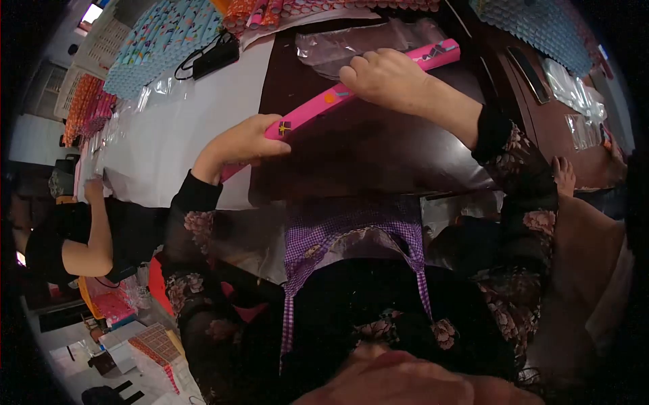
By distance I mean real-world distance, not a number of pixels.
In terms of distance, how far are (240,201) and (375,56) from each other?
1.205 feet

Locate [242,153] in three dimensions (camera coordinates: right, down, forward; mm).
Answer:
(-111, -67, 260)

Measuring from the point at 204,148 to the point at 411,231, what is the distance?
1.636 ft

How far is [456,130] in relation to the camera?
20.1 cm

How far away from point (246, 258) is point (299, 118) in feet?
3.48

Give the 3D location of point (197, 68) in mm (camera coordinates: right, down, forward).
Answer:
(-398, -423, 456)

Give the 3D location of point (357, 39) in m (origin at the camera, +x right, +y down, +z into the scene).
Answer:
(0.081, -0.403, 0.388)

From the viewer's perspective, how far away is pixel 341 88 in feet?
0.80

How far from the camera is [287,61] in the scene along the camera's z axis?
415 millimetres

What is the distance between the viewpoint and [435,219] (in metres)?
1.06

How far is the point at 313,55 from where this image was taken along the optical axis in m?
0.40

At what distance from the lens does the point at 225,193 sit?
1.379ft

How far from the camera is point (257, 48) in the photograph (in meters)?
0.43

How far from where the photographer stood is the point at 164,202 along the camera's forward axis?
1.335 ft

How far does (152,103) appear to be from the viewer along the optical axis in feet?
1.63

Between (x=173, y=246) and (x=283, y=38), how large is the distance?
0.60 metres
